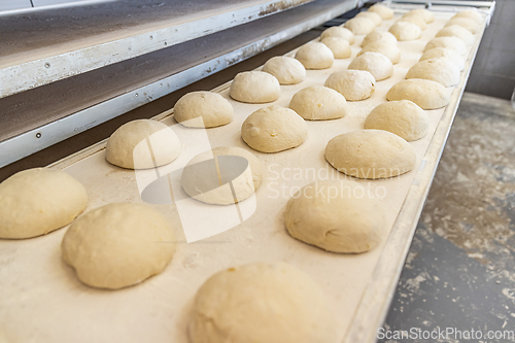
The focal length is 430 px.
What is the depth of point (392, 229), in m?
0.70
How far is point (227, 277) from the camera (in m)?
0.57
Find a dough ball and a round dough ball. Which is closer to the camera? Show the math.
Dough ball: at (262, 307), depth ≈ 52.6 cm
Round dough ball: at (118, 245), depth ≈ 62.1 cm
Comparison: 52.6 < 62.1
Closer: dough ball
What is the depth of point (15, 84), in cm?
62.7
